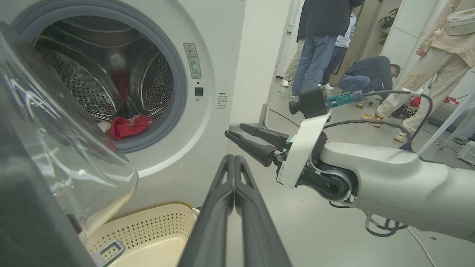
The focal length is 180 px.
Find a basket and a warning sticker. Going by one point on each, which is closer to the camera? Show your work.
Basket: pixel (152, 231), depth ~ 52.6 cm
Warning sticker: pixel (190, 48), depth ~ 39.0 cm
Depths: 39.0 < 52.6
Answer: warning sticker
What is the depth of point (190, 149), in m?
0.503
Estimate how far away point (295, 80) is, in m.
2.112
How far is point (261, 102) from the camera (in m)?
1.238
